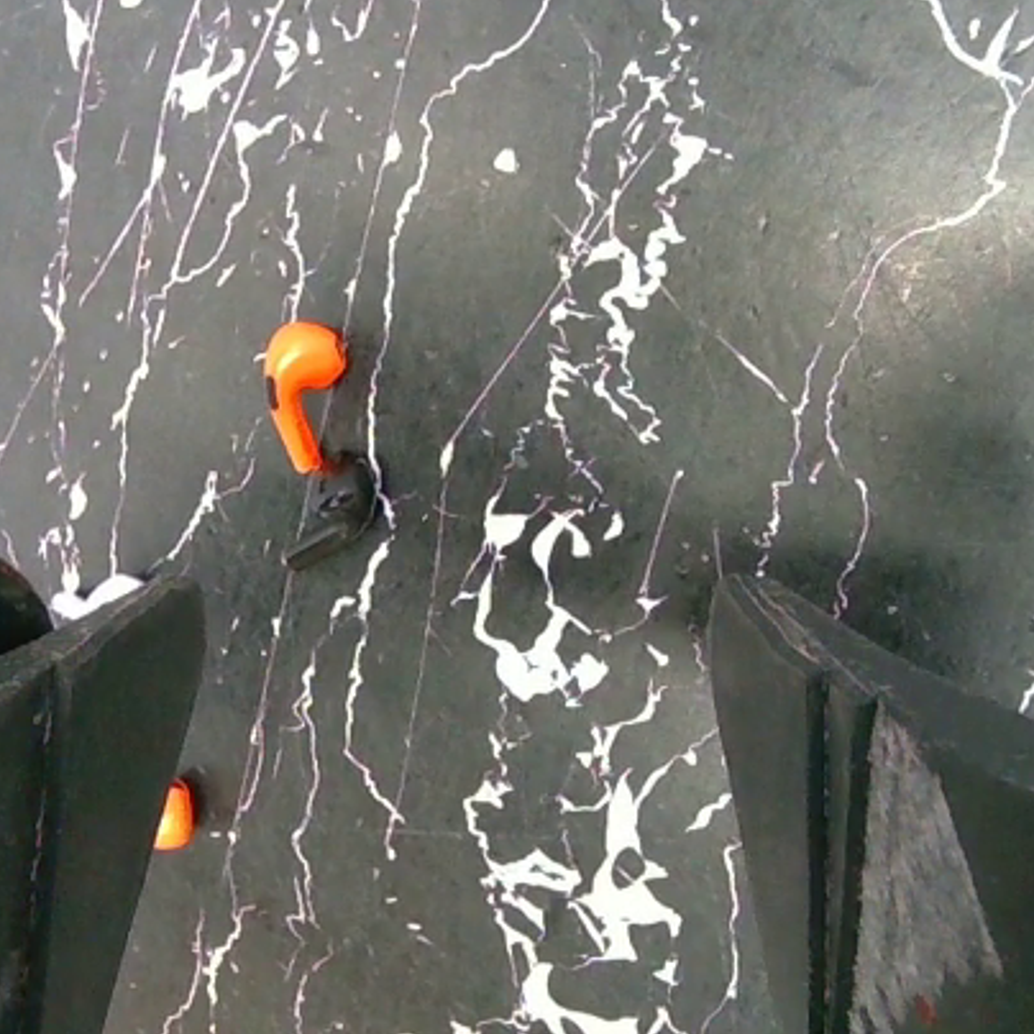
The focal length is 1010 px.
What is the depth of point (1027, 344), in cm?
16.4
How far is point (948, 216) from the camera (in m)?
0.17
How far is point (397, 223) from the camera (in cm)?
21.2
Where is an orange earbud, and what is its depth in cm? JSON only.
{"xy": [305, 357], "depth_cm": 21.2}
